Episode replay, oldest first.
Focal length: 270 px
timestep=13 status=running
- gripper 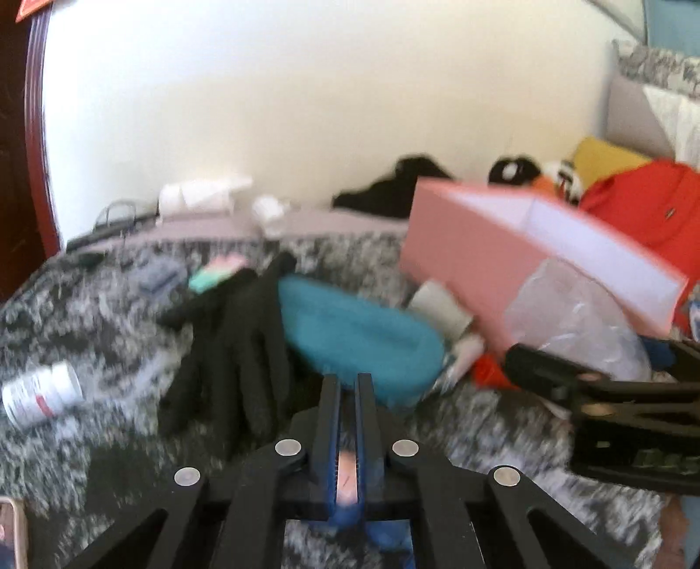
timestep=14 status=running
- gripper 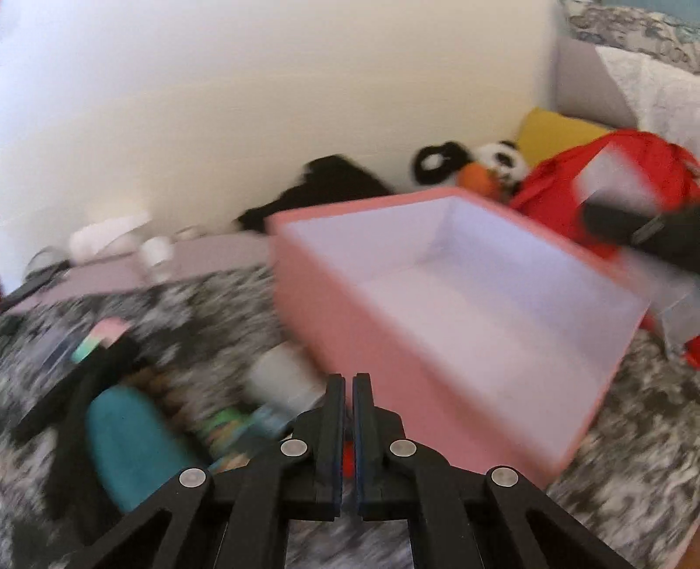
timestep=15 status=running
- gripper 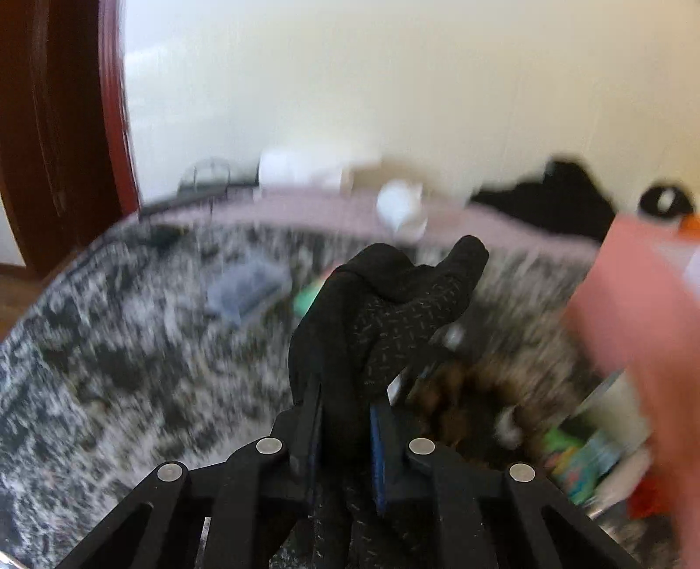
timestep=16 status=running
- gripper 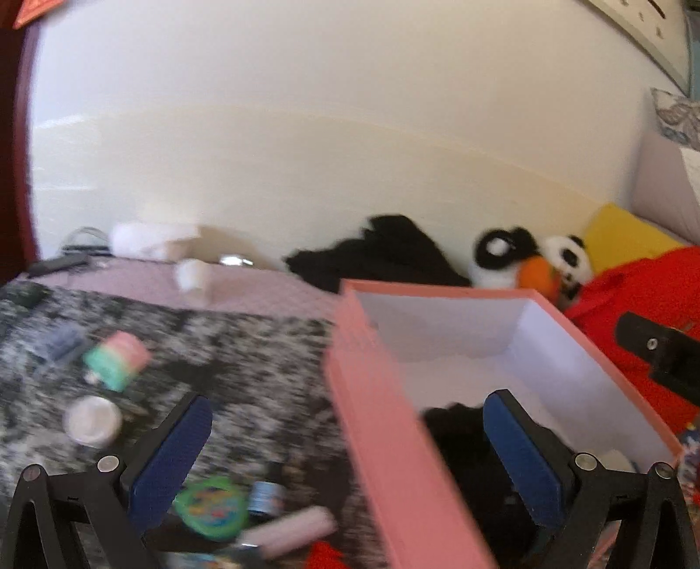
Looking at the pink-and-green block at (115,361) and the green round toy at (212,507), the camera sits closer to the green round toy.
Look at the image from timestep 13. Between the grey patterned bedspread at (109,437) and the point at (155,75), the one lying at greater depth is the point at (155,75).
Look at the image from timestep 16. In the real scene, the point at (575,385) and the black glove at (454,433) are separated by 220 millimetres, point to point.
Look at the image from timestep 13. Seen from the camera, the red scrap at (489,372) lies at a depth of 271 millimetres.
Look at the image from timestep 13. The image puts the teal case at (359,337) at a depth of 214 millimetres.
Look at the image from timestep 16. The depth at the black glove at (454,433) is 279 millimetres.
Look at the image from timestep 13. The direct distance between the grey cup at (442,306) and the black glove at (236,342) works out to 197 millimetres.
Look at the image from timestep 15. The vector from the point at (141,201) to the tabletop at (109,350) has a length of 638 millimetres.
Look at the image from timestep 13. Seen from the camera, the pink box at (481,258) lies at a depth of 315 millimetres.
